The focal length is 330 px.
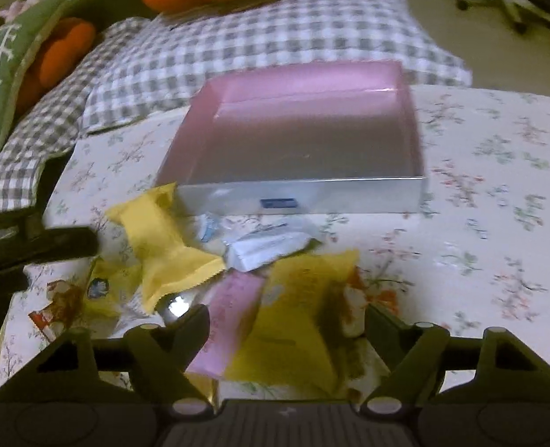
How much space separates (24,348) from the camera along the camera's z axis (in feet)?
0.931

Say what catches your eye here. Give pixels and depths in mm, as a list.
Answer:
- white wrapper (267, 247): 250 mm
- large yellow packet (294, 322): 190 mm
- empty pink box (302, 140): 356 mm
- red-white packet (54, 300): 276 mm
- long yellow packet (165, 238): 242 mm
- pink packet (229, 313): 234 mm

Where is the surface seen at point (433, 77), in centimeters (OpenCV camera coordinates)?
(20.9, -19.5, 37.1)

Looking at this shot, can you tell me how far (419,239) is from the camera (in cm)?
25.8

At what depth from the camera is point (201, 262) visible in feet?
0.805

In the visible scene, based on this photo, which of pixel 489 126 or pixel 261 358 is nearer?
pixel 261 358

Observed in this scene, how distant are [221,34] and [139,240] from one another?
34.2 cm

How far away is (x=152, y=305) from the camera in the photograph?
234 mm

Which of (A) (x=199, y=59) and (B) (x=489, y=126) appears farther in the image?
(A) (x=199, y=59)

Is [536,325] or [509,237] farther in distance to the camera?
[509,237]

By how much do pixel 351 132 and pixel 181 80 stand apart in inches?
10.21

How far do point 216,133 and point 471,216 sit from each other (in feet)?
1.003

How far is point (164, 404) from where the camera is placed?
0.056 m

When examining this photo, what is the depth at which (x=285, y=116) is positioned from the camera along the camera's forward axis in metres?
0.388

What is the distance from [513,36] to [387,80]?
4.316ft

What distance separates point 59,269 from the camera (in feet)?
1.105

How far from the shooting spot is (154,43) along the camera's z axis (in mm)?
472

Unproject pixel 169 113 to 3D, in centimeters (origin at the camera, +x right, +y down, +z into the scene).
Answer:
(-15.9, -16.5, 45.8)
